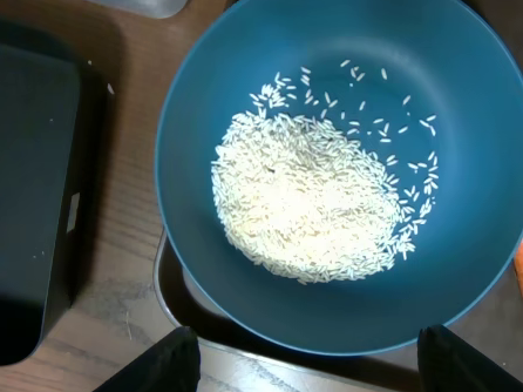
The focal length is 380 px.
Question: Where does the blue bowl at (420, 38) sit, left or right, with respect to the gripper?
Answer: right

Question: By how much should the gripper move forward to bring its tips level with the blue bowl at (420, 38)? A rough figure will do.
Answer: 16 cm

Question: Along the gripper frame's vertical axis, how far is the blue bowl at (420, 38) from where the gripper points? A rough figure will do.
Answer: up 7 cm

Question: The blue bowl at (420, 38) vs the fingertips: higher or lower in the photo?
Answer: higher

